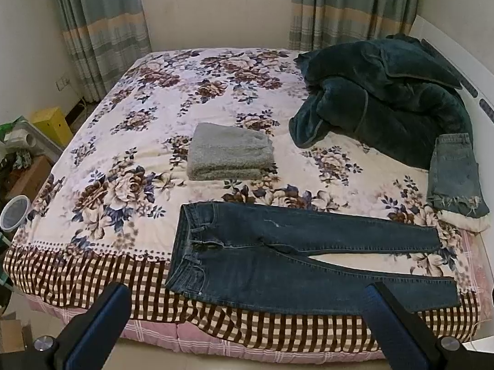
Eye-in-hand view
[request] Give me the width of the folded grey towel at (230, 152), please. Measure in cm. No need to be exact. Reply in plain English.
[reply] Width-wise, the folded grey towel at (230, 152) comes in at 30cm.
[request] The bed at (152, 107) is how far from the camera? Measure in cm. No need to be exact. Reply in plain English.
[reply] Relative to the camera, the bed at (152, 107) sits at a depth of 132cm.
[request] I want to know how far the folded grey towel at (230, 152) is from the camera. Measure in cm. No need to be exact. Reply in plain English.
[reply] The z-distance from the camera to the folded grey towel at (230, 152) is 95cm.
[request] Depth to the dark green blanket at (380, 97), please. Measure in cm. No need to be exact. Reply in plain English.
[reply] Seen from the camera, the dark green blanket at (380, 97) lies at a depth of 100cm.
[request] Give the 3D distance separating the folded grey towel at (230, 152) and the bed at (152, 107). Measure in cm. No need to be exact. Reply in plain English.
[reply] The folded grey towel at (230, 152) and the bed at (152, 107) sit about 64cm from each other.
